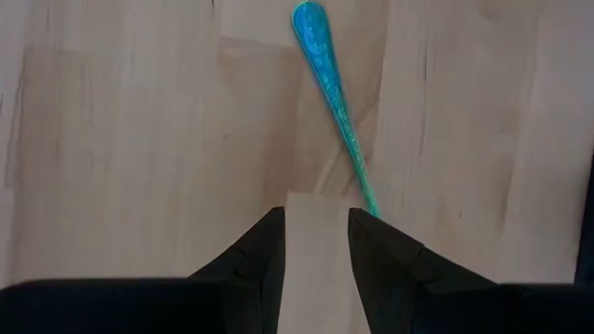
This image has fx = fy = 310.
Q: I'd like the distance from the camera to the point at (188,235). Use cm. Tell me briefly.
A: The camera sees the point at (188,235) at a depth of 17 cm.
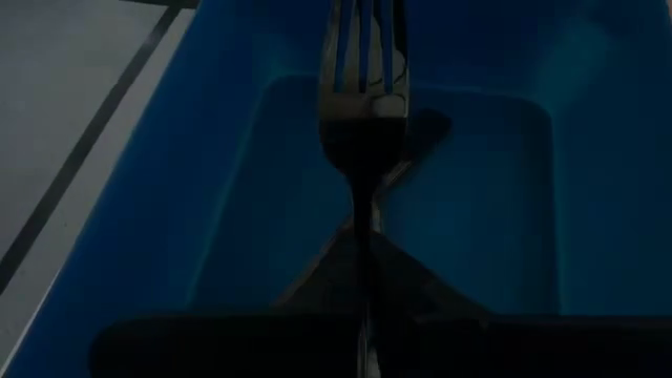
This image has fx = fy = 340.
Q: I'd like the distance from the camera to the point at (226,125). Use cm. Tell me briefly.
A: The camera sees the point at (226,125) at a depth of 18 cm.
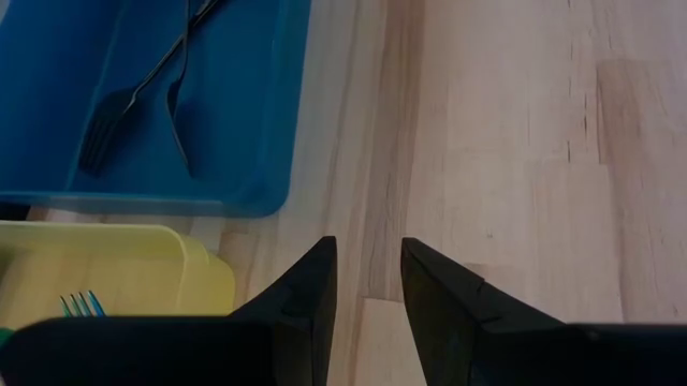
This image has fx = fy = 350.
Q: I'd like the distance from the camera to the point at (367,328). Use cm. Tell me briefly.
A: The camera sees the point at (367,328) at a depth of 19 cm.
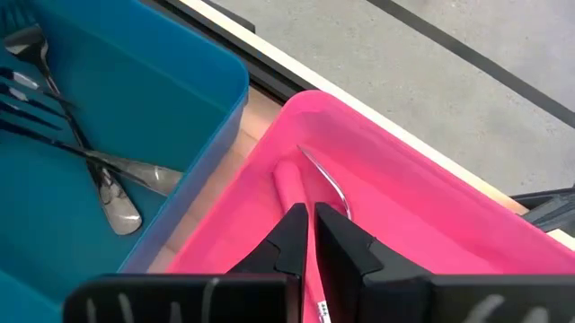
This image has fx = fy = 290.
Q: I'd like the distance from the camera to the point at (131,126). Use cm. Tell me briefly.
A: The camera sees the point at (131,126) at a depth of 21 cm.
